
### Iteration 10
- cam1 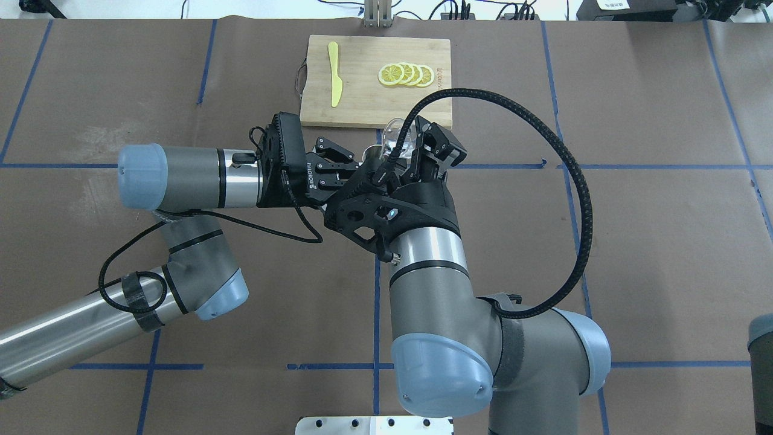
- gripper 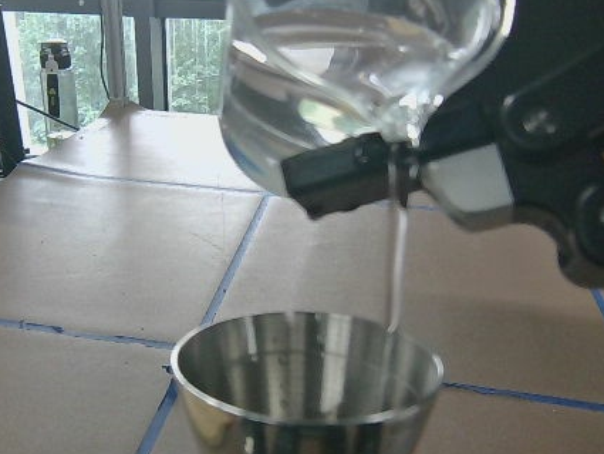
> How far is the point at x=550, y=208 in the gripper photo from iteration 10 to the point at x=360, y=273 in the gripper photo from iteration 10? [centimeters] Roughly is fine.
65 cm
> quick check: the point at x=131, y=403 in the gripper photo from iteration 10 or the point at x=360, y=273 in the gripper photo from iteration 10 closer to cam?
the point at x=131, y=403 in the gripper photo from iteration 10

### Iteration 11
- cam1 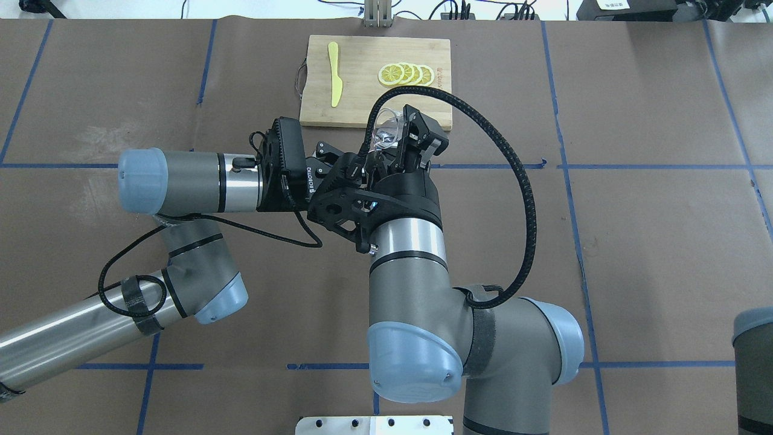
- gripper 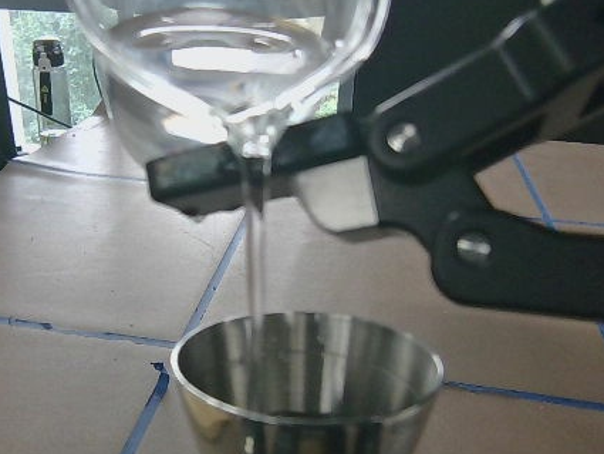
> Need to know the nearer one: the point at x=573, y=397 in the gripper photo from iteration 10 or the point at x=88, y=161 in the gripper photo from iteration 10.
the point at x=573, y=397 in the gripper photo from iteration 10
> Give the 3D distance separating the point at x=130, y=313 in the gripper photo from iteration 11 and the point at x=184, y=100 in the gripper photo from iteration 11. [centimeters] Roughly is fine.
57 cm

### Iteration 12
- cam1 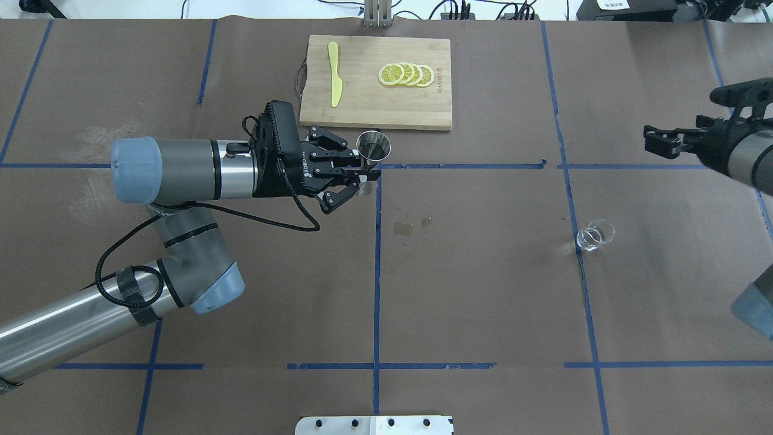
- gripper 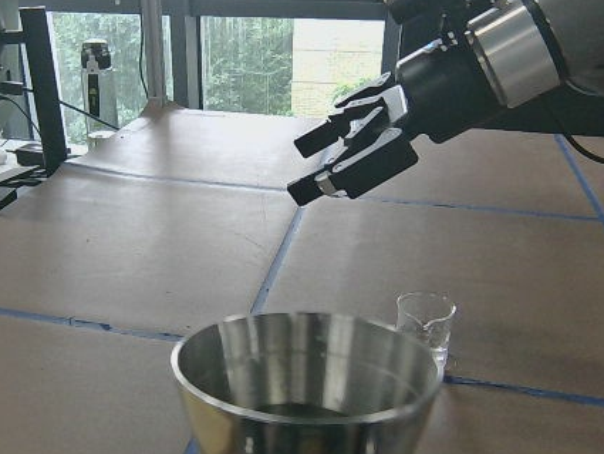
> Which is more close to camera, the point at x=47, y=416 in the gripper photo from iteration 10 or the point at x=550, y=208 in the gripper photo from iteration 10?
the point at x=550, y=208 in the gripper photo from iteration 10
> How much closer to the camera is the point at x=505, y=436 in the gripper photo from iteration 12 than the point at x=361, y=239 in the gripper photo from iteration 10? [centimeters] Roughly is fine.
32 cm
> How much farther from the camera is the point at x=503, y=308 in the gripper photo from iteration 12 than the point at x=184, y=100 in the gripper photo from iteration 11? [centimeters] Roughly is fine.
59 cm
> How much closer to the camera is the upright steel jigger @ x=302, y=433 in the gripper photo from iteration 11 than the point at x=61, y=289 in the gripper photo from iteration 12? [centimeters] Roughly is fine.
53 cm
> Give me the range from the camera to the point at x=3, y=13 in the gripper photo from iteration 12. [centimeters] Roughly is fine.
105 cm
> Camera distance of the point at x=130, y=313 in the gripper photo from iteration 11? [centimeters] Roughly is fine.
65 cm
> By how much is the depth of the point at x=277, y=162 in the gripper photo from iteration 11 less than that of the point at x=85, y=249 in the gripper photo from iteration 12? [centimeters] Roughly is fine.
67 cm
